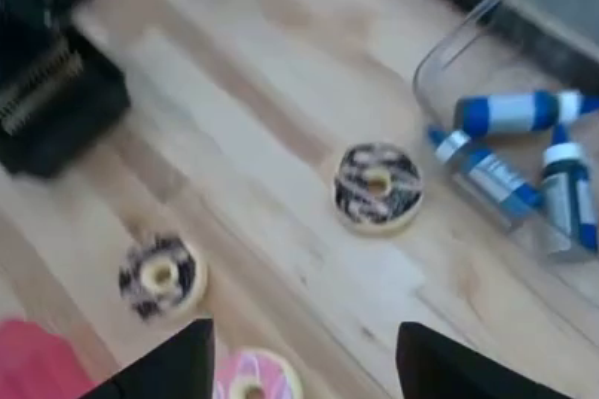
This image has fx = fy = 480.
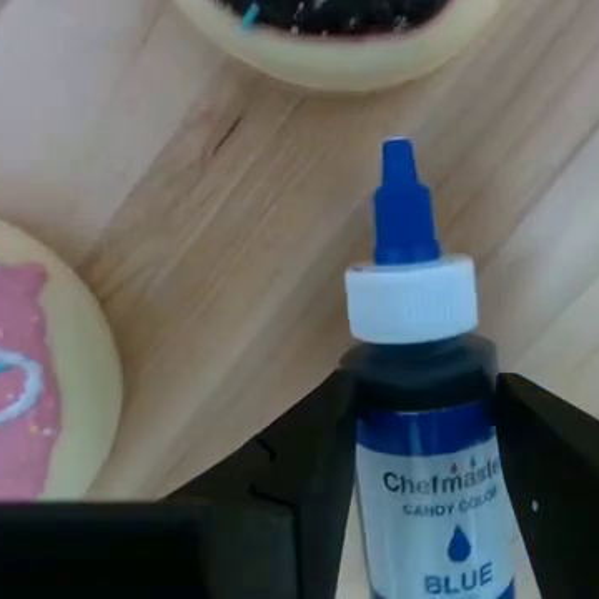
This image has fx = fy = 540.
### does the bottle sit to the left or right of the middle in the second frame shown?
right

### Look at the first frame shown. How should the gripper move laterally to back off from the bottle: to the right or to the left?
left

